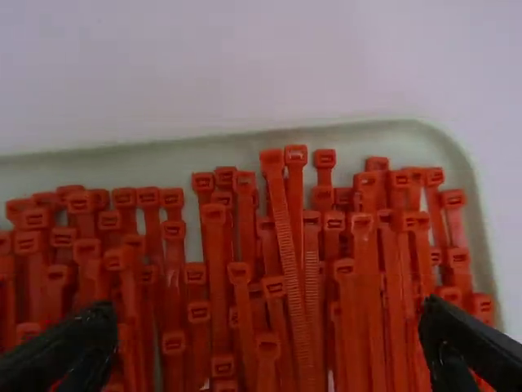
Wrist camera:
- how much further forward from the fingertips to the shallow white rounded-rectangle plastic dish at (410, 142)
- Approx. 0.073 metres.
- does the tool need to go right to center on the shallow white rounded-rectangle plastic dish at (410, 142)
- Yes.
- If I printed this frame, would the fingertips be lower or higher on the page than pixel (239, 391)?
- Higher.
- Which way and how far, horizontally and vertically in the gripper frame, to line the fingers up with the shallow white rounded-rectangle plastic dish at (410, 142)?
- Right: 0.065 metres, up: 0.032 metres.
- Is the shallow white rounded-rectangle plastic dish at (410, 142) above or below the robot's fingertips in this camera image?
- Above.
